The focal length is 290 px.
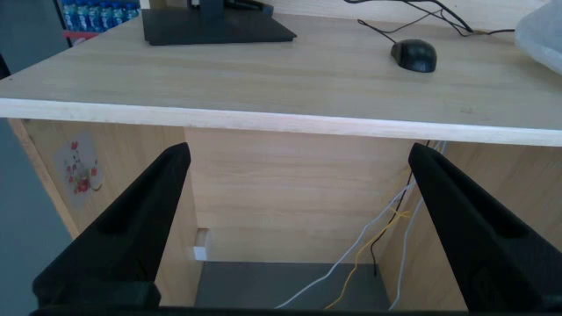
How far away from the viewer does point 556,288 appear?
0.066m

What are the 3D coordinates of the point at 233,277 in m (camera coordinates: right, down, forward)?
(-0.170, 0.416, 1.045)

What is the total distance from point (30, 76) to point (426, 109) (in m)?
0.392

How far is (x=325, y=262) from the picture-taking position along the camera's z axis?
1141 millimetres

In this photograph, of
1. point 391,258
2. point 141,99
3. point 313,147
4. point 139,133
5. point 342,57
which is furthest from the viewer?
point 391,258

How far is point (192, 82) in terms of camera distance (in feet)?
0.967

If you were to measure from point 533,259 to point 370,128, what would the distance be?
0.195 m

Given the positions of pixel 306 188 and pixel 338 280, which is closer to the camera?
pixel 306 188

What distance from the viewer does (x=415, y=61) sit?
1.223 ft

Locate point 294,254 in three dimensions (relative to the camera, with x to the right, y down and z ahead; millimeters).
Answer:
(57, 352, 1104)

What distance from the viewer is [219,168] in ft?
2.676

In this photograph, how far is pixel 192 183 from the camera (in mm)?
846

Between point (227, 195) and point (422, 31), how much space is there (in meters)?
0.655

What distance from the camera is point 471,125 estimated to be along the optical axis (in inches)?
10.39

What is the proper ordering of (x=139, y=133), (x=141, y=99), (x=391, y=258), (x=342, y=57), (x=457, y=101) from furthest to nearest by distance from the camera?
1. (x=391, y=258)
2. (x=139, y=133)
3. (x=342, y=57)
4. (x=457, y=101)
5. (x=141, y=99)

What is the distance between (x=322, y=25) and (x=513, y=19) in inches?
18.41

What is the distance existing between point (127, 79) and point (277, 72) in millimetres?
160

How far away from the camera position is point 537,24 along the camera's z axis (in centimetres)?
41.7

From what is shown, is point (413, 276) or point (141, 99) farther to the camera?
point (413, 276)

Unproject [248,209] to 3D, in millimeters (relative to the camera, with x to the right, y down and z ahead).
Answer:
(-100, 147, 926)

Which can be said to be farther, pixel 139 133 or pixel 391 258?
pixel 391 258

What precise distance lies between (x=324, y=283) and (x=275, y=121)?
0.941 m

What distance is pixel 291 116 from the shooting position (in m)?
0.250
